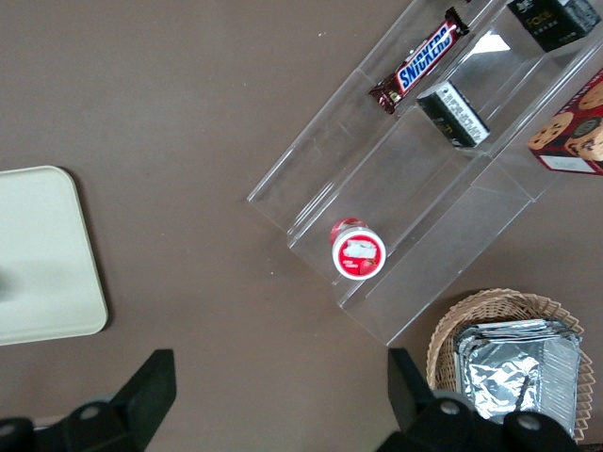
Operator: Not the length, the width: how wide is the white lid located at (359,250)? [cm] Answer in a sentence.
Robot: To grasp the white lid located at (359,250), the gripper must open about 5.6 cm.
